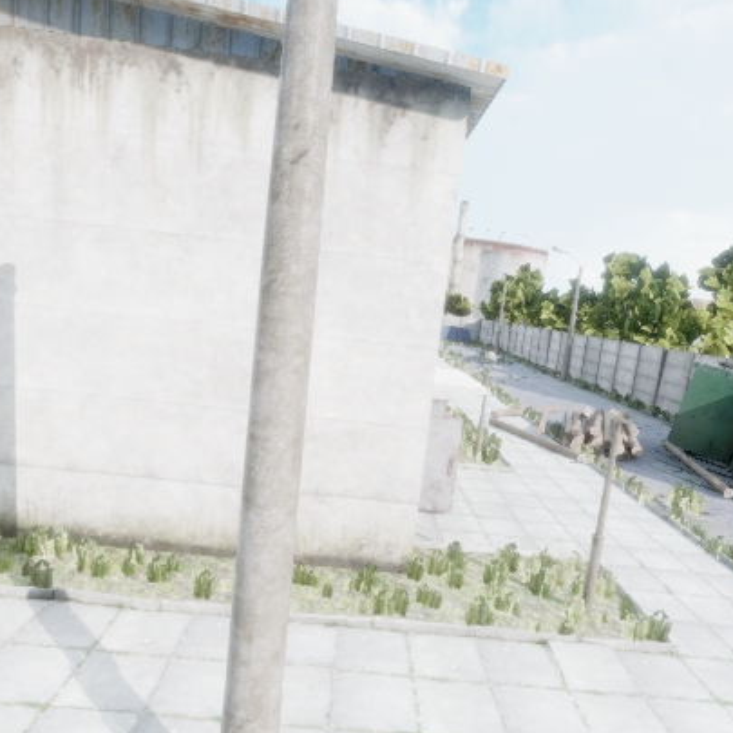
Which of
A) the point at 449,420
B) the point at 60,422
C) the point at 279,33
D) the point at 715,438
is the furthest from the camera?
the point at 715,438

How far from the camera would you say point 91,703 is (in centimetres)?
617

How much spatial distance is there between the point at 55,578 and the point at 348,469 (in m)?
4.72

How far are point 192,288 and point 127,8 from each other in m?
4.16

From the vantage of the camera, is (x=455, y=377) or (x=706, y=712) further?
(x=455, y=377)

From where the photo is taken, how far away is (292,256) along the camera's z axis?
3.80 meters

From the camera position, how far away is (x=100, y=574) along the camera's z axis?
8.80 meters

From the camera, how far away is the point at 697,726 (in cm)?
672

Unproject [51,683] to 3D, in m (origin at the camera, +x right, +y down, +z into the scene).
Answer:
(-3.53, 3.57, 6.41)

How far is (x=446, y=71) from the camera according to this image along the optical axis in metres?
8.69

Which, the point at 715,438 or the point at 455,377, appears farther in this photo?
the point at 715,438

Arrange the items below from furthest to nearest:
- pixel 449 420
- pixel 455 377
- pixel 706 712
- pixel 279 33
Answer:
pixel 455 377 → pixel 449 420 → pixel 279 33 → pixel 706 712

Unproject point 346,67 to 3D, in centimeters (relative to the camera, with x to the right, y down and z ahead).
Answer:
(-29, -451, 900)

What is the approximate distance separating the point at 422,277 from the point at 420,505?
5.80 m

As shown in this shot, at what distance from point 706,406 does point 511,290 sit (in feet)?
172

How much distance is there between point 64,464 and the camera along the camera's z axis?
380 inches

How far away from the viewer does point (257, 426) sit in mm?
3927

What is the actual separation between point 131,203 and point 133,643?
6381 millimetres

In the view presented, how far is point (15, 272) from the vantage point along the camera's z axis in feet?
30.5

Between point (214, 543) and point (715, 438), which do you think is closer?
point (214, 543)

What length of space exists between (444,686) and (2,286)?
8.81m

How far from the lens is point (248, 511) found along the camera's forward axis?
399 cm

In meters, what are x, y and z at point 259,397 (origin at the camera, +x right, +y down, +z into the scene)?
(-0.72, 0.22, 3.91)
